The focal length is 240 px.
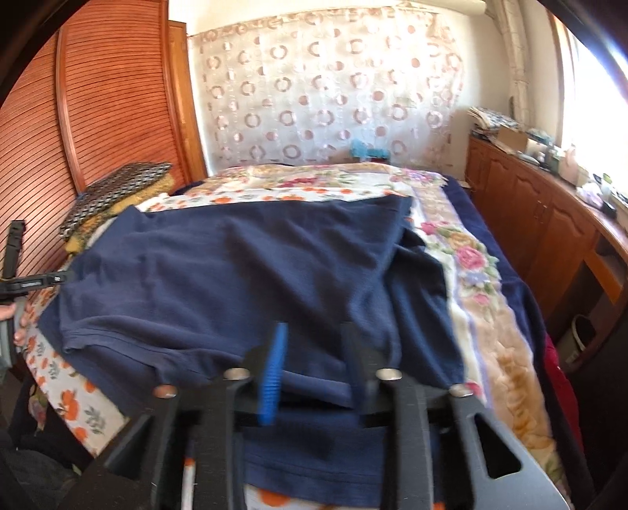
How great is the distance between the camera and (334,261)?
0.225 m

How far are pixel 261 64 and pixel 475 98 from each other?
6.026 ft

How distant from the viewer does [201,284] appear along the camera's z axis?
0.717 feet

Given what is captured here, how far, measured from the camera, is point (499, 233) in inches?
47.70

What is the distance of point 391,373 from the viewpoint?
7.5cm

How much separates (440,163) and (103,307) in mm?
2290

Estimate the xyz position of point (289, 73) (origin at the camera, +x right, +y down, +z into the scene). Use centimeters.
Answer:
(-16.6, -165.0, 153.2)

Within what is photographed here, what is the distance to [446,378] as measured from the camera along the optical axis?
0.471ft

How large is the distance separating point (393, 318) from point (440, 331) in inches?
1.69

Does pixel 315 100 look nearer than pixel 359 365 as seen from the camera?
No

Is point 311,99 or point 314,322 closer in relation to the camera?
point 314,322

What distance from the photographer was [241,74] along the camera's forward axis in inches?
61.35

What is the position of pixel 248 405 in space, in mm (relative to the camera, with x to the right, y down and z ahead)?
(-19, 41, 64)

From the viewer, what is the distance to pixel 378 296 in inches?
7.74

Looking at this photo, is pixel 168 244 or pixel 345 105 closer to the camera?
pixel 168 244

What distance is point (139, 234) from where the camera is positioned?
31.1 cm

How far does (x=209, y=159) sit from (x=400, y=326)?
254.1cm

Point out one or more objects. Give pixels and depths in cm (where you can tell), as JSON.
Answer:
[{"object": "wooden cabinet", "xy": [550, 235]}, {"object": "floral blanket", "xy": [483, 298], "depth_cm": 53.4}, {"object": "wooden headboard", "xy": [79, 118]}]
